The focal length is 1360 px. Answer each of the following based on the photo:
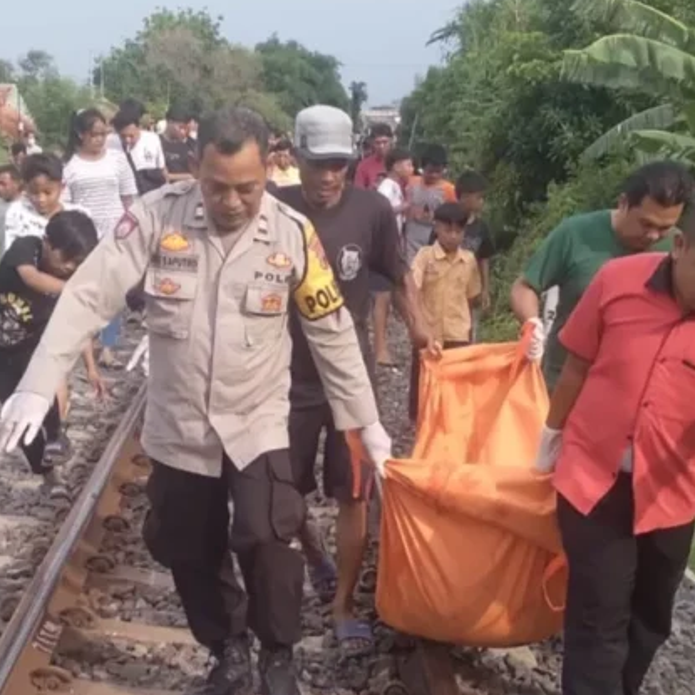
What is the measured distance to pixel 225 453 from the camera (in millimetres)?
4082

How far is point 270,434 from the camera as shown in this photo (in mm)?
4146

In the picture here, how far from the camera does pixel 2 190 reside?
979 centimetres

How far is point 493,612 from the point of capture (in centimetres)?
445

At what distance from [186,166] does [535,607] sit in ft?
31.4

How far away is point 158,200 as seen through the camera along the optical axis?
4074mm

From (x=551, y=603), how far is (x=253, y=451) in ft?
3.75

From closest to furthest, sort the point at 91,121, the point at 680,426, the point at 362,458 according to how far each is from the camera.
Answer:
the point at 680,426
the point at 362,458
the point at 91,121

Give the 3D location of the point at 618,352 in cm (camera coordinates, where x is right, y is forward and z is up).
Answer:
(76, 378, -1)

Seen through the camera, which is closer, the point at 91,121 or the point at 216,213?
the point at 216,213

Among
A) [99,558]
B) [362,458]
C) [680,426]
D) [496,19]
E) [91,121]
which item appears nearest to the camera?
[680,426]

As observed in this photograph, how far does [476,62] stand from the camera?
25.5 metres

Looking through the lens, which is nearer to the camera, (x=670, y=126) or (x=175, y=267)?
(x=175, y=267)

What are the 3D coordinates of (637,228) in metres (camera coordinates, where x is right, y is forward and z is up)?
(1.00, 4.66, 0.41)

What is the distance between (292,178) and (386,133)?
3.92m

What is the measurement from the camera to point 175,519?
13.9 feet

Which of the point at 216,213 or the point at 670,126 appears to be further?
the point at 670,126

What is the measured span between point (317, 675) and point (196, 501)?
958 mm

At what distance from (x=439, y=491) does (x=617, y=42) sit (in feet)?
18.9

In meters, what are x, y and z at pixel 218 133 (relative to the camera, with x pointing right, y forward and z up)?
(-0.36, 3.86, 0.61)

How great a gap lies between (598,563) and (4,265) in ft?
12.9

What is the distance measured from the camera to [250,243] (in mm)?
4027

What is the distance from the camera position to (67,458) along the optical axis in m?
7.30
